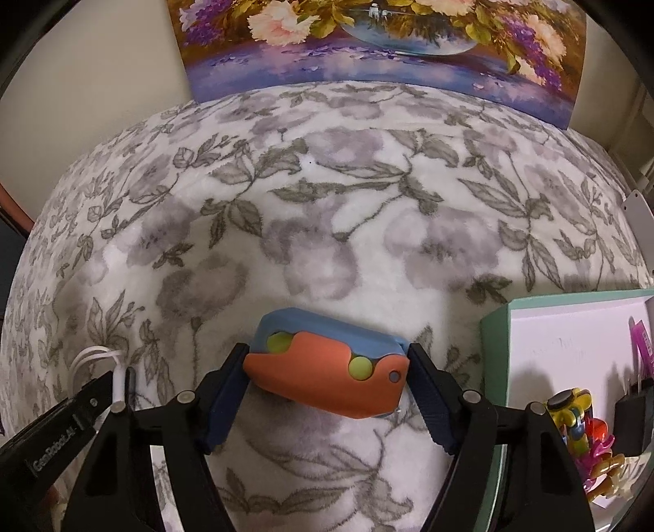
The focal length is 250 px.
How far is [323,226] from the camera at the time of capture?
151 mm

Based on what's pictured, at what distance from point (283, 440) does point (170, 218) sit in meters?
0.175

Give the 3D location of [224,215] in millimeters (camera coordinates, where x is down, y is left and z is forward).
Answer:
(-47, 72, 164)

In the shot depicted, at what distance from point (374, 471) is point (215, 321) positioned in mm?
119

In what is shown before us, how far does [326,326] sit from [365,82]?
29.9 cm

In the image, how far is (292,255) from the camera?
146 mm

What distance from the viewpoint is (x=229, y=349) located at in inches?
5.03

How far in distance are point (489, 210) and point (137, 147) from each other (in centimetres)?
42.2

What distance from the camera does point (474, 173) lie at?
161 millimetres

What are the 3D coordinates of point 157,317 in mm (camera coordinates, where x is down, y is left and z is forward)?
(24, 112, 139)

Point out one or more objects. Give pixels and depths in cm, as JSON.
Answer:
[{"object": "orange-and-blue case", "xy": [327, 380], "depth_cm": 9.6}, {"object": "teal tray", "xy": [494, 339], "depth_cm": 9.9}]

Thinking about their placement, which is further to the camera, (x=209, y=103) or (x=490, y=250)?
(x=209, y=103)

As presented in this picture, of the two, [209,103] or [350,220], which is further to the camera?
[209,103]

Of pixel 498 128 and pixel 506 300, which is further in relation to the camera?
pixel 498 128

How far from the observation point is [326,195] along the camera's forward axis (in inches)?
6.25

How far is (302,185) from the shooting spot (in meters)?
0.165

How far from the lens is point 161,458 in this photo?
0.332 feet

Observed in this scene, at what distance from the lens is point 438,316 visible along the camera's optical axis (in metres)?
0.124
